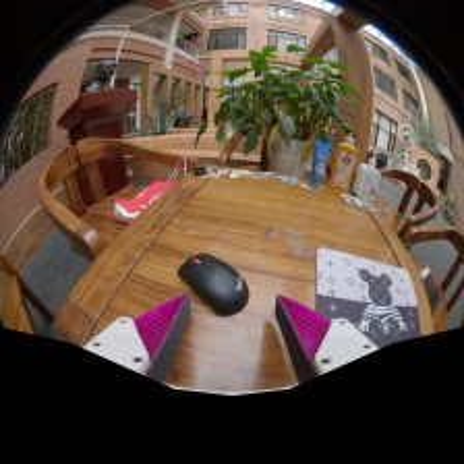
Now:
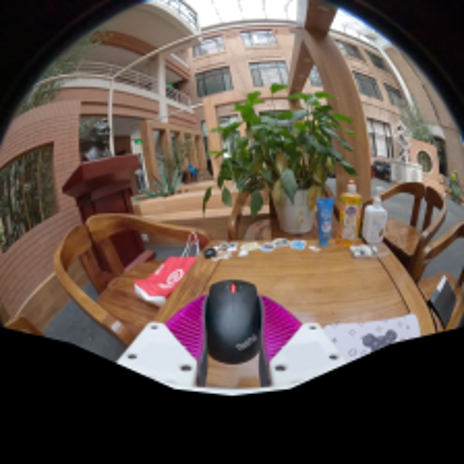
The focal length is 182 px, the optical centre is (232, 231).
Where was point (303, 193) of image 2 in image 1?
[299, 143]
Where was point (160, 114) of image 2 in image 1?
[165, 61]
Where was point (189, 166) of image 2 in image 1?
[184, 112]
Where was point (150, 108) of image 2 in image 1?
[156, 55]
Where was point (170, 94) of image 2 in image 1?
[180, 44]
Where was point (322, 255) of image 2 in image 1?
[313, 192]
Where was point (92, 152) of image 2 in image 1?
[93, 86]
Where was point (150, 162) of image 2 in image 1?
[145, 103]
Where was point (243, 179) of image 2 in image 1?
[240, 120]
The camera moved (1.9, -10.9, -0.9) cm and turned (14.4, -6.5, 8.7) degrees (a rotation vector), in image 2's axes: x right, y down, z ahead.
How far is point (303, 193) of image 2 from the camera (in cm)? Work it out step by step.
Same point in image 1: (299, 143)
Lens distortion: too large to triangulate
Depth ≈ 91.8 cm
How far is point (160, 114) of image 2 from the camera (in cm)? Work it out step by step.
Same point in image 1: (165, 61)
Lens distortion: too large to triangulate
Depth ≈ 524.4 cm
